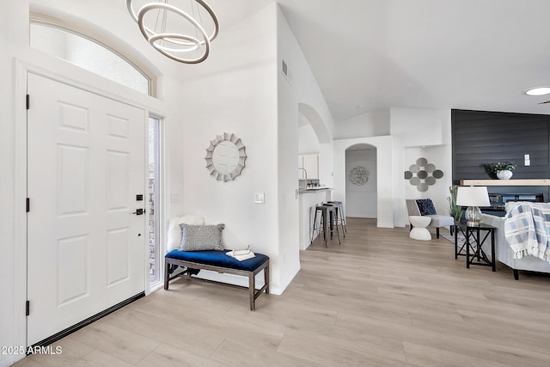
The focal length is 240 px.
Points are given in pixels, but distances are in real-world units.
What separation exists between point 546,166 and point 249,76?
766 centimetres

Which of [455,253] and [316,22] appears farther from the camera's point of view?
[455,253]

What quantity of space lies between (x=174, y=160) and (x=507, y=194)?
770 centimetres

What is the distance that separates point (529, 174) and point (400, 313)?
6451 millimetres

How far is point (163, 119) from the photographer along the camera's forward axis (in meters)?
3.02

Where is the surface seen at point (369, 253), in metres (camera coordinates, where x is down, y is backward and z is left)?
(1.27, -4.32, -1.73)

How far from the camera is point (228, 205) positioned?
300cm

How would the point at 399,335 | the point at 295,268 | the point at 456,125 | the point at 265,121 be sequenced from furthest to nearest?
1. the point at 456,125
2. the point at 295,268
3. the point at 265,121
4. the point at 399,335

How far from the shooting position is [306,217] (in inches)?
183

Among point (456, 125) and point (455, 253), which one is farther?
point (456, 125)

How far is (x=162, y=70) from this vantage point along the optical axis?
2.97m

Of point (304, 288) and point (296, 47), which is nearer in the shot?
point (304, 288)

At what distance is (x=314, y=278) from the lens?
3182 mm

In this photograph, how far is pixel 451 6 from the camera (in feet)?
8.84

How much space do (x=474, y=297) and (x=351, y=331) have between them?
5.39ft

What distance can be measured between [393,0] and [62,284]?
4349 mm

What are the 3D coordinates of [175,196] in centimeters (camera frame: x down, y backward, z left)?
(17, -313, 131)

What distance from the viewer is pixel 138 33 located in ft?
8.75

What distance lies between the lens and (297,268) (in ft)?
11.2

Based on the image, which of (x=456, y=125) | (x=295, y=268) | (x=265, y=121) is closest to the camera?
(x=265, y=121)

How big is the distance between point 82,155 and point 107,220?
658 millimetres

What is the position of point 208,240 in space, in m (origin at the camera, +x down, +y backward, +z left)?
(0.69, -2.88, 0.81)

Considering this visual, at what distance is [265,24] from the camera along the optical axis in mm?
2787
